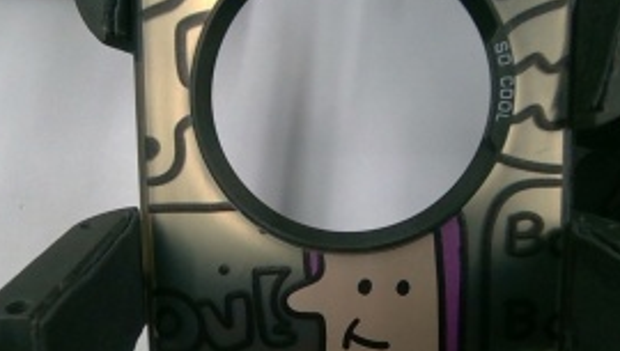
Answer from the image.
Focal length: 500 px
point (x=70, y=138) vs point (x=166, y=331) nearer - point (x=166, y=331)
larger camera distance point (x=47, y=138) or point (x=439, y=310) - point (x=47, y=138)
point (x=148, y=173) distance from viewpoint - 8.8 cm
